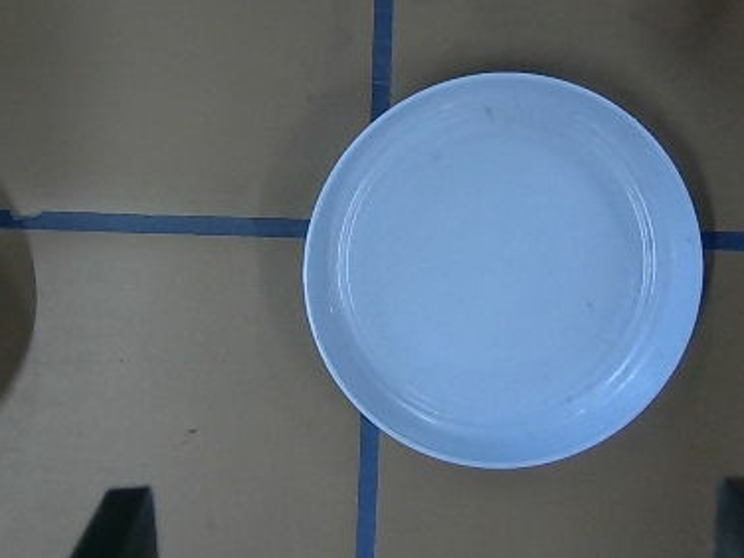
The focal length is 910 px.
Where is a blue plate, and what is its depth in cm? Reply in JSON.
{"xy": [505, 236], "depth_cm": 47.9}
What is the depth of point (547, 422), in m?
0.48
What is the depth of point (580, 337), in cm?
48.2
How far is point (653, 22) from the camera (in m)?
0.48
